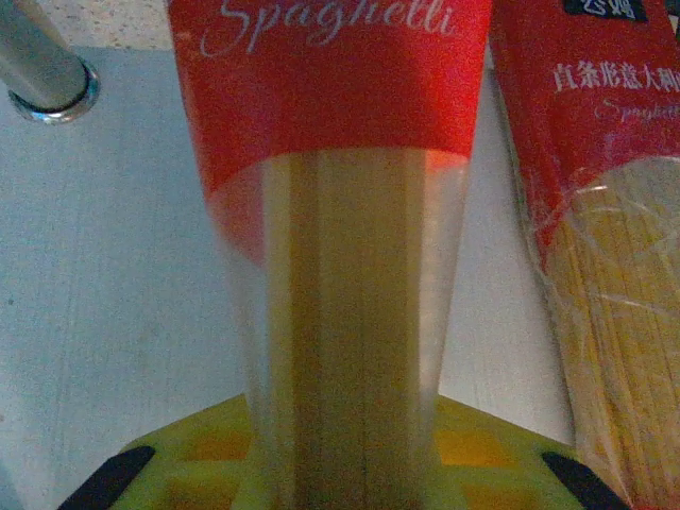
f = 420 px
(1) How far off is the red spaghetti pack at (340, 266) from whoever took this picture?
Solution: 0.050 meters
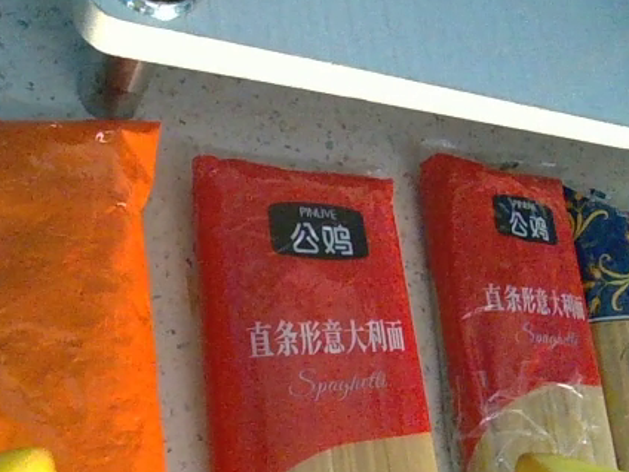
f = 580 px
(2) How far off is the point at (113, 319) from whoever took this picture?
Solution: 0.149 meters
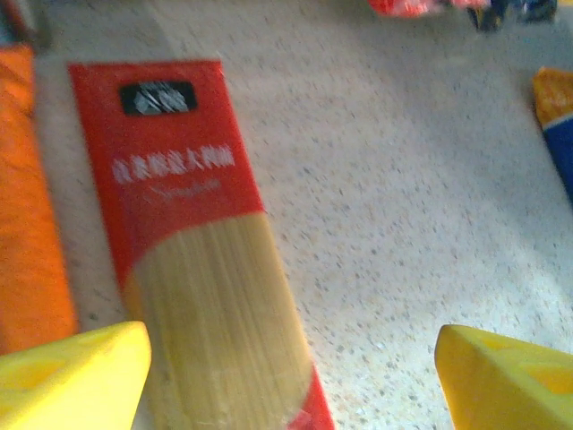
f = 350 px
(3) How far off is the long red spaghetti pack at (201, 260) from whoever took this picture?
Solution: 0.175 meters
